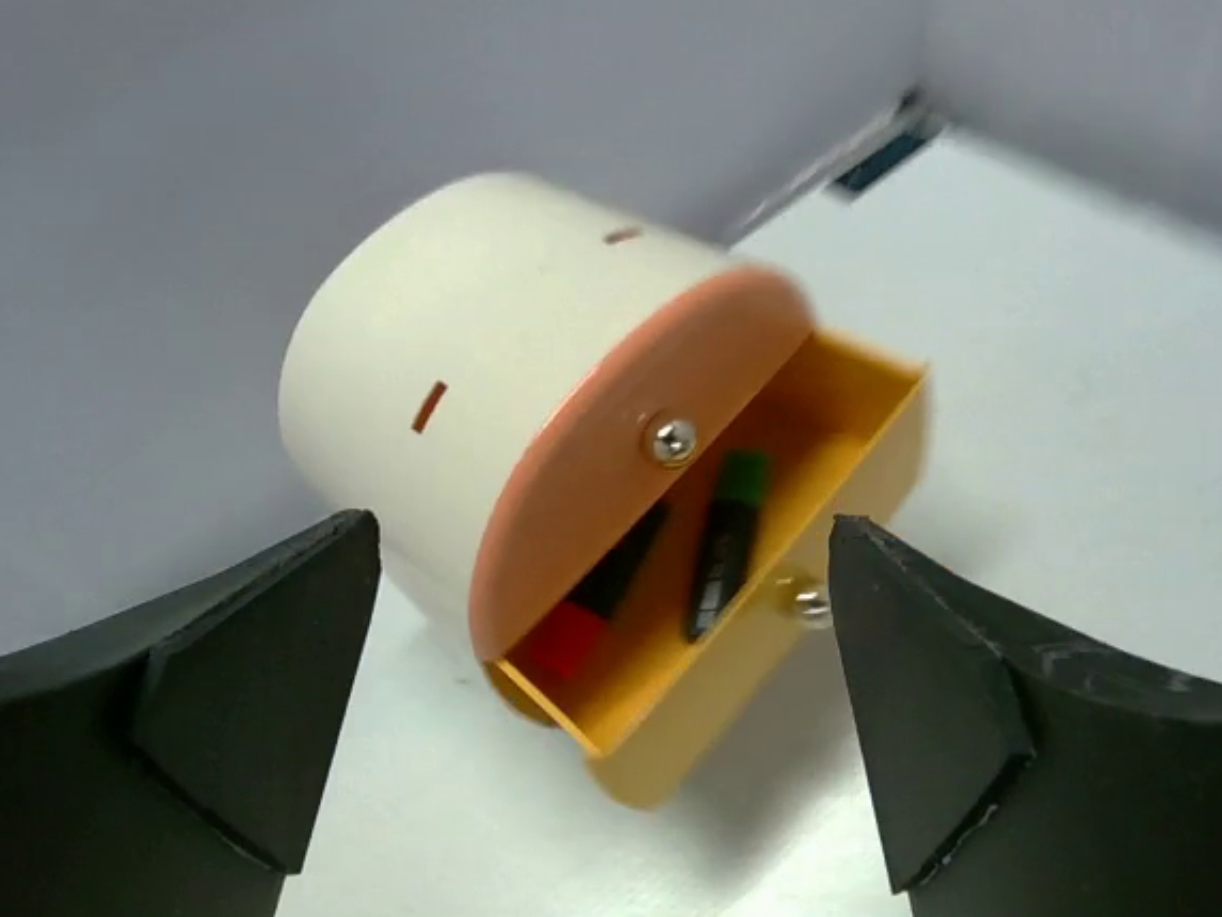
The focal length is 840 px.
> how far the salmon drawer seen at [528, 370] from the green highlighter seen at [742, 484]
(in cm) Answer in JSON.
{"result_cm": 14.9}
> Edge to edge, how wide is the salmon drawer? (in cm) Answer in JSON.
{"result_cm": 27.2}
